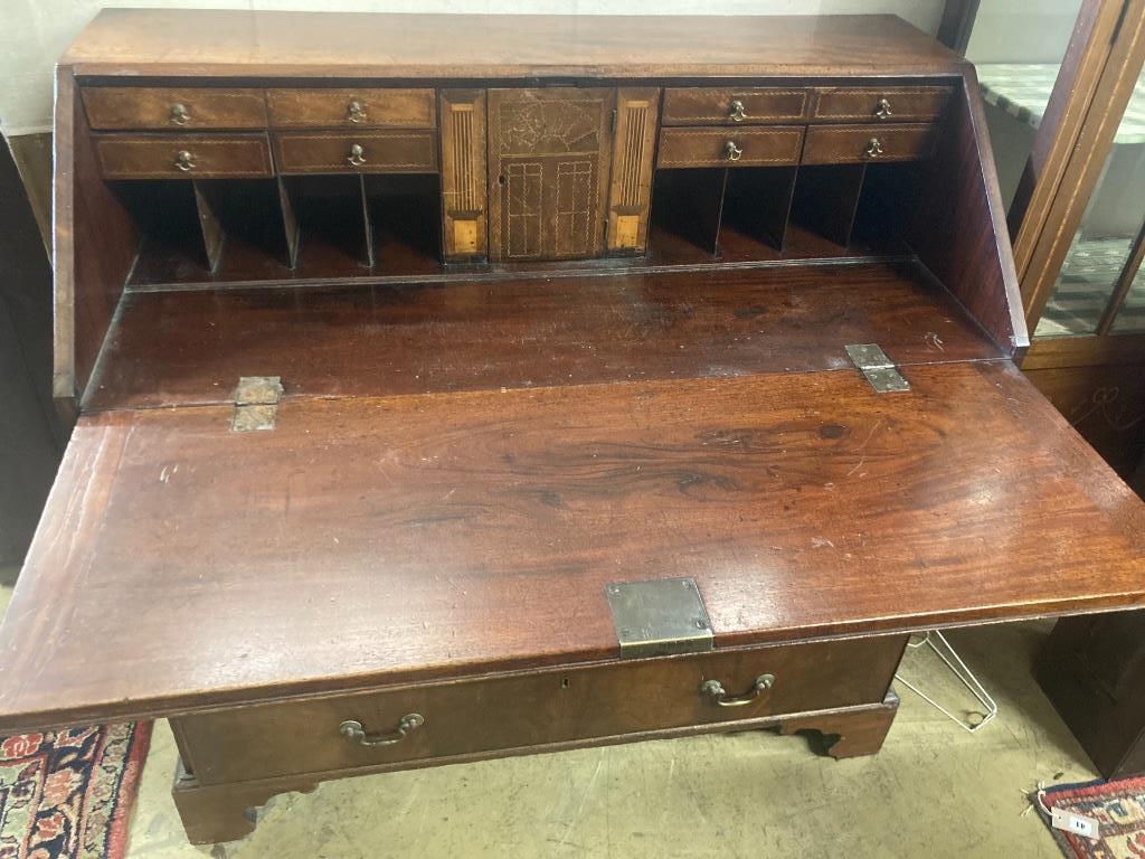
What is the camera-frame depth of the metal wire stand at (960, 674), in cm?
186.0
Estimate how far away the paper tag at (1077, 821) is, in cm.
162.1
